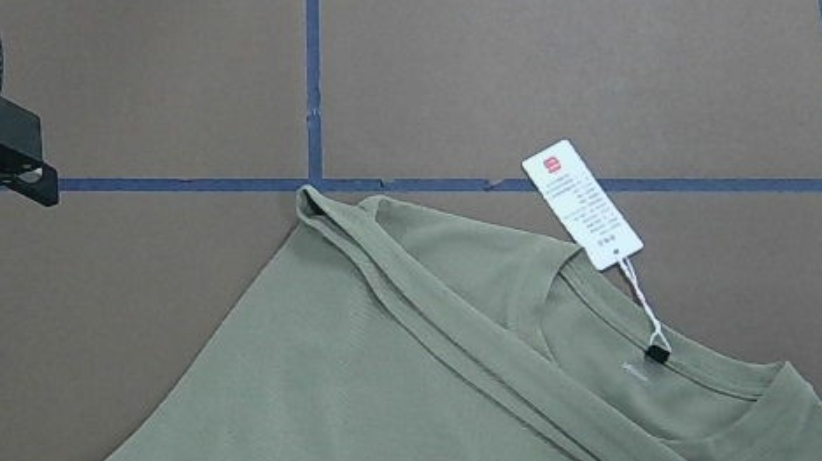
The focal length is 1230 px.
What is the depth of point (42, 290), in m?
0.866
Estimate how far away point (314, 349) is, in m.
0.837
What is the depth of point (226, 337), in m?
0.853
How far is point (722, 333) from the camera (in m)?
0.860
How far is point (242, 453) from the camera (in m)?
0.805
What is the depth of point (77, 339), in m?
0.857
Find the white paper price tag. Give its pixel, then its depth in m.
(584, 209), 0.893 m
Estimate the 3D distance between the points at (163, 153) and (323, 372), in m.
0.211
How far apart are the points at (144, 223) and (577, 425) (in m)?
0.339
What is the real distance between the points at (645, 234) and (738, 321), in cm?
9.1
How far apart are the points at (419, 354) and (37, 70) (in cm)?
36.7
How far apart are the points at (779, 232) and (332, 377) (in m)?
0.345
